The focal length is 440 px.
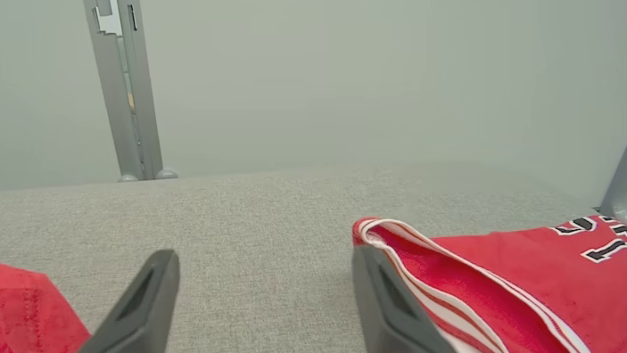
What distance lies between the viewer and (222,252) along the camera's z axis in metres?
0.311

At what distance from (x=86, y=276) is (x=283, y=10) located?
1.783 feet

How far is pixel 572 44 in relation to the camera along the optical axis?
859 millimetres

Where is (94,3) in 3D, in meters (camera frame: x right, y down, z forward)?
(-0.313, -0.250, 0.620)

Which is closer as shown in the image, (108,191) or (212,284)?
(212,284)

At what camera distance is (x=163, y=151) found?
29.17 inches

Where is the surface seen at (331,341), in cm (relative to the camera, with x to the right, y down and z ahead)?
(1.0, 9.3, 24.2)

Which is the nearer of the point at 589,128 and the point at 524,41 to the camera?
the point at 524,41

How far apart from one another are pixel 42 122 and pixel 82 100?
0.248ft

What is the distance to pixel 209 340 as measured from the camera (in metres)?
0.234

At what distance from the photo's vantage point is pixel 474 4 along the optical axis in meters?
0.781

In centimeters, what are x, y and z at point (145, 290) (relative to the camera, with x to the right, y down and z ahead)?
(-3.6, 2.4, 8.8)

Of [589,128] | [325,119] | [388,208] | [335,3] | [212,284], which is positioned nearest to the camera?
[212,284]

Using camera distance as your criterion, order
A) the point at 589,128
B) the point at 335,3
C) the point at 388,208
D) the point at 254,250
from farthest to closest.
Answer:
the point at 589,128
the point at 335,3
the point at 388,208
the point at 254,250

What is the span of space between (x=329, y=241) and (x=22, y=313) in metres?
0.219

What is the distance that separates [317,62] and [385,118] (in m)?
0.162

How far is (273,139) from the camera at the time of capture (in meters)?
0.782

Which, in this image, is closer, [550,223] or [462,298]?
[462,298]

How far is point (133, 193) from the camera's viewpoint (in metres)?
0.405

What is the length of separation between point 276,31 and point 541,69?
1.593ft

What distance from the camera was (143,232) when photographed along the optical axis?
330mm

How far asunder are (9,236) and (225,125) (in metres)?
0.463

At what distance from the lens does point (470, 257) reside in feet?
0.891
